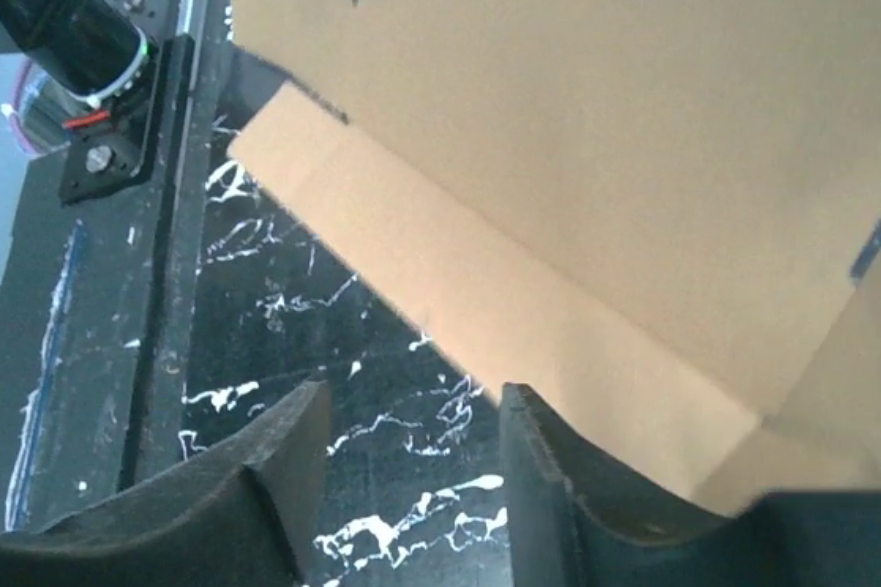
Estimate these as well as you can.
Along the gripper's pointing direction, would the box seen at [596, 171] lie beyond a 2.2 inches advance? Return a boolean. True
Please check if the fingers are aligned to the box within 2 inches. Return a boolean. False
